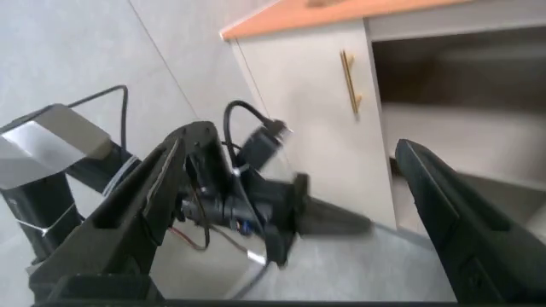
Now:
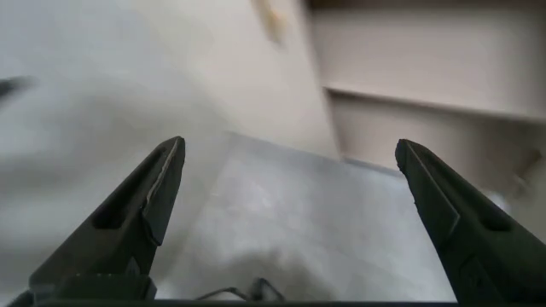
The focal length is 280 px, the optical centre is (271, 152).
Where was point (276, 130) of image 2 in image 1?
[342, 196]
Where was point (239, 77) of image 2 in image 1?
[320, 143]
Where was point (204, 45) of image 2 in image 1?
[299, 116]
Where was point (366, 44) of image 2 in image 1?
[429, 130]
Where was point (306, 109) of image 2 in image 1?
[373, 175]
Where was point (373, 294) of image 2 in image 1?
out of view
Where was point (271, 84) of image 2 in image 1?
[346, 151]
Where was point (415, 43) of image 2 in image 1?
[473, 132]
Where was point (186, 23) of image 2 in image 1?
[291, 99]
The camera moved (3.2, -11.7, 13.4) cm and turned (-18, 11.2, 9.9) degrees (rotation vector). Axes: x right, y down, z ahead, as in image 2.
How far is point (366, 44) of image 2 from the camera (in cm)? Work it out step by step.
In image 1: (429, 130)
Lens distortion: small
Without the rotation = (429, 130) rotated by (18, -11.2, -9.9) degrees = (360, 19)
Shift in y = 19 - 44 = -25 px
Pixels from centre = 19 - 152 = -133 px
Depth = (focal length × move down - pixels from centre × move ahead) / shift = (280 × (-11.7) - (-133) × 13.4) / (-25) = (-3276 - (-1782.2)) / (-25) = -1493.8 / (-25) = 59.8 cm
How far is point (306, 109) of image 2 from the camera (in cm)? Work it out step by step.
In image 1: (373, 175)
Lens distortion: small
Without the rotation = (373, 175) rotated by (18, -11.2, -9.9) degrees = (311, 74)
Shift in y = 74 - 109 = -35 px
Pixels from centre = 74 - 152 = -78 px
Depth = (focal length × move down - pixels from centre × move ahead) / shift = (280 × (-11.7) - (-78) × 13.4) / (-35) = (-3276 - (-1045.2)) / (-35) = -2230.8 / (-35) = 63.7 cm
